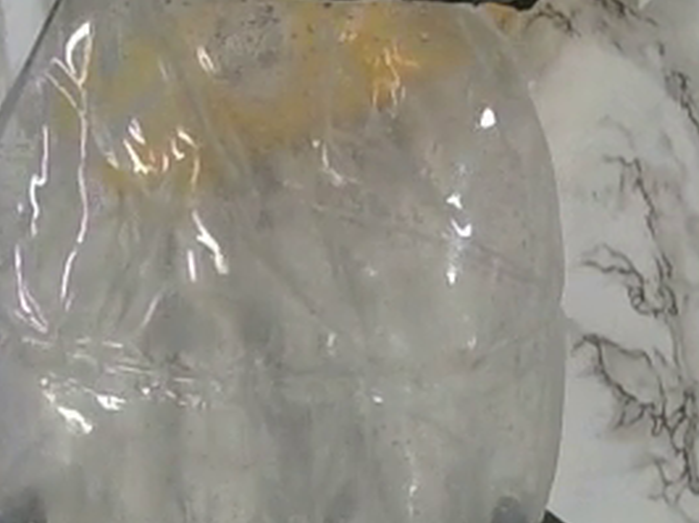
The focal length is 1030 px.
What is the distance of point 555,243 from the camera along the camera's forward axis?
0.336 meters

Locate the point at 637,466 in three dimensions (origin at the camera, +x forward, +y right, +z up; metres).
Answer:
(0.318, 0.090, -0.064)

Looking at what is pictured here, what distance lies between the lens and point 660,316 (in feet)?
1.014

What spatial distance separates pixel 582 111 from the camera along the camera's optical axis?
12.84 inches

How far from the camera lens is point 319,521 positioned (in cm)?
10.5

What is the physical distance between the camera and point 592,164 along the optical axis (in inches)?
12.76

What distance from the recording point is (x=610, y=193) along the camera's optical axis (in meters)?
0.320

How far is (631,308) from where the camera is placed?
0.317m

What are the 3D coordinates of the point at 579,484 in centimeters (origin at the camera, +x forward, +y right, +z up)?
(33.6, 7.6, -7.4)

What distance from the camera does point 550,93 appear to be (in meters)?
0.334

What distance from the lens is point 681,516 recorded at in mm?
307
